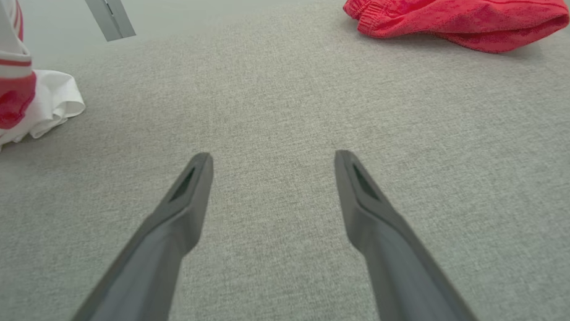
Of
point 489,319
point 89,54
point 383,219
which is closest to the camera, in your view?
point 383,219

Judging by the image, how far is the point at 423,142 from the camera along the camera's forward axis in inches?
8.13

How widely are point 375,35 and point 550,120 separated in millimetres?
152

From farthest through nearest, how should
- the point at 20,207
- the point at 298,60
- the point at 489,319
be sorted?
the point at 298,60 → the point at 20,207 → the point at 489,319

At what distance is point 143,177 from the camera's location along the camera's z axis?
20.4 centimetres

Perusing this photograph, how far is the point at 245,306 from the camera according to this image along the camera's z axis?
154mm

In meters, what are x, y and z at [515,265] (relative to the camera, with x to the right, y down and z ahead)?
(0.111, 0.050, 0.157)

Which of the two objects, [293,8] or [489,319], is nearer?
[489,319]

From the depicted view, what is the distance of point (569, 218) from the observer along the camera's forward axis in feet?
0.556

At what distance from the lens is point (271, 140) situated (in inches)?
8.54

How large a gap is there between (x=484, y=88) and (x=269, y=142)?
16.8cm

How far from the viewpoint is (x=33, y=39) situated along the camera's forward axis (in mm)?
656

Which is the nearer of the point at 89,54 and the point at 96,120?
the point at 96,120

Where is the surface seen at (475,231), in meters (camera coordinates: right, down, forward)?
(0.098, 0.036, 0.168)

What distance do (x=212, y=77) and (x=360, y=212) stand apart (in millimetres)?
229

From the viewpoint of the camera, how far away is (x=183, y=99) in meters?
0.258

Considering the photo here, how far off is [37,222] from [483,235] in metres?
0.262

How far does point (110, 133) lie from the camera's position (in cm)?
23.7

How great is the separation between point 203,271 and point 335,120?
134mm

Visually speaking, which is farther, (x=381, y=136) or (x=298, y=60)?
(x=298, y=60)

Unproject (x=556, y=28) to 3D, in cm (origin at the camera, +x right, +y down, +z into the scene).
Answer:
(20.5, -10.0, 23.2)

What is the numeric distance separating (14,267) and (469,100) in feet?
1.042

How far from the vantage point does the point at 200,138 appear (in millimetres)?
223
